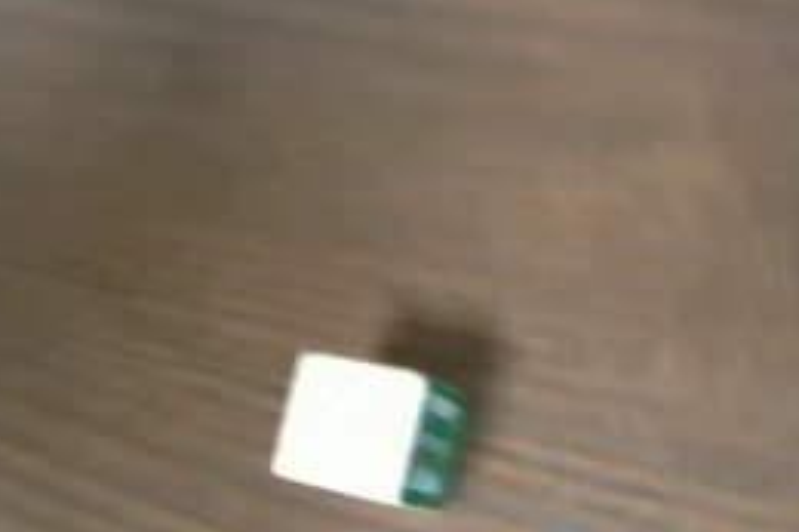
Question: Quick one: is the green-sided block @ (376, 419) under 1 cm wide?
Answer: no

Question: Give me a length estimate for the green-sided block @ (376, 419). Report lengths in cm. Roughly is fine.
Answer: 4 cm

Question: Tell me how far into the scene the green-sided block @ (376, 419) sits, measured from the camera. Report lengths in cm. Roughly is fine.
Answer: 22 cm

